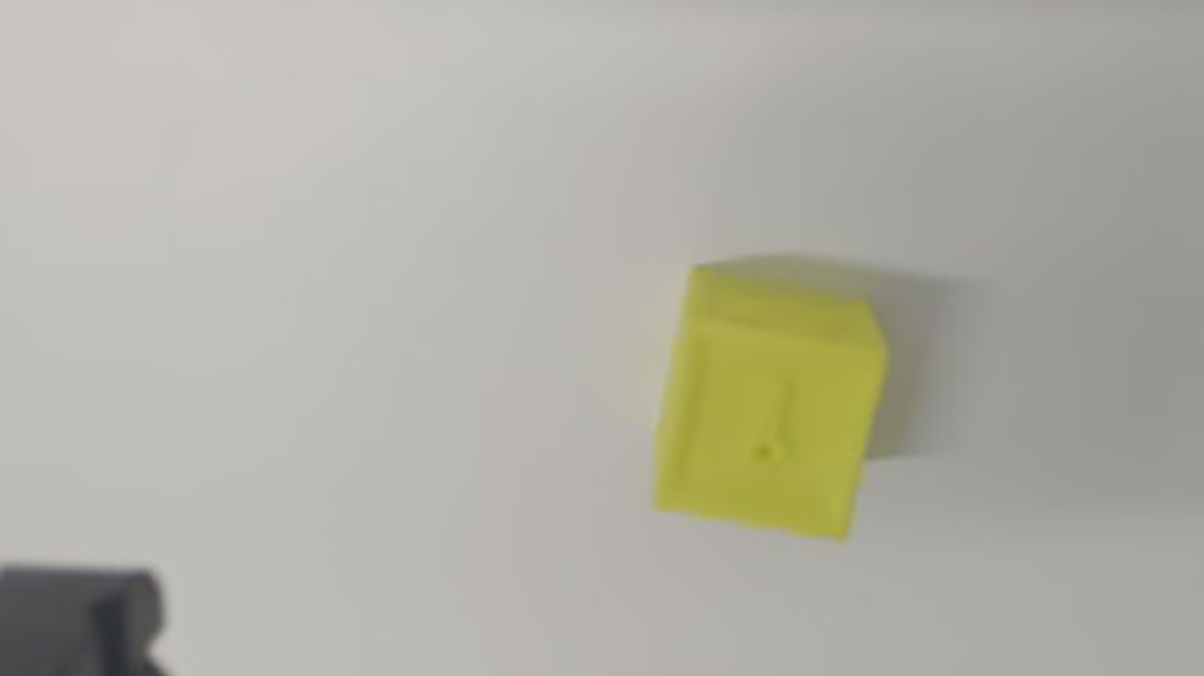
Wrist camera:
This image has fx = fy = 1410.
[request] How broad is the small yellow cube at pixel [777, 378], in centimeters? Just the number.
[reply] 5.4
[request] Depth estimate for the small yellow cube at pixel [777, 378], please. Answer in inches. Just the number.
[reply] 14.5
